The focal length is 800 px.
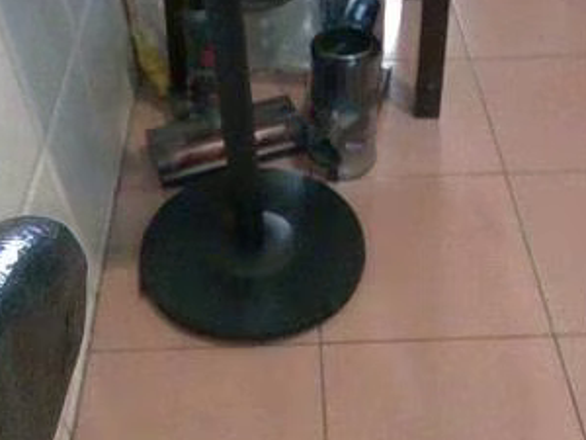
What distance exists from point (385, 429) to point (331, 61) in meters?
0.451

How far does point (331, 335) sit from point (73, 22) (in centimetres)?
46.8

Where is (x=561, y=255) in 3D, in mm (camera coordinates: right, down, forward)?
(345, 45, 1018)

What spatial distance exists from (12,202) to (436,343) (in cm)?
50.5

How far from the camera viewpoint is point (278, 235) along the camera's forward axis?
1016mm

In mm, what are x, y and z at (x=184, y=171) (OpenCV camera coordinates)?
(-149, -68, 1109)

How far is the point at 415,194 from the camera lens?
1095mm

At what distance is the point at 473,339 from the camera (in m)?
0.939

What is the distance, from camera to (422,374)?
0.912m

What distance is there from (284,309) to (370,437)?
0.178m

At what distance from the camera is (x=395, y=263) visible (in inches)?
40.00

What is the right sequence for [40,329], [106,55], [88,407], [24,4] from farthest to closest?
[106,55], [88,407], [24,4], [40,329]

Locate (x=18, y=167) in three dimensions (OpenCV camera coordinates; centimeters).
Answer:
(-24.8, -4.8, 72.1)

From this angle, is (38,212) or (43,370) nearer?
(43,370)

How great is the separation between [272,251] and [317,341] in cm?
13.1

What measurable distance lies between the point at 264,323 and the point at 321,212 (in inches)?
7.26

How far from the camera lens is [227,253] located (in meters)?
0.999

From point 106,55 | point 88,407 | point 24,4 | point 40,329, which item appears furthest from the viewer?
point 106,55

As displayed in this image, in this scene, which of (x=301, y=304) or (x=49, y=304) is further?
(x=301, y=304)

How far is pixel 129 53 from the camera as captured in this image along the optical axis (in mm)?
1199

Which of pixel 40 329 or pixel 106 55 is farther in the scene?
pixel 106 55

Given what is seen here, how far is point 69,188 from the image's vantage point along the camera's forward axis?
0.879 meters

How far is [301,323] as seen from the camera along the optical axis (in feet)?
3.064
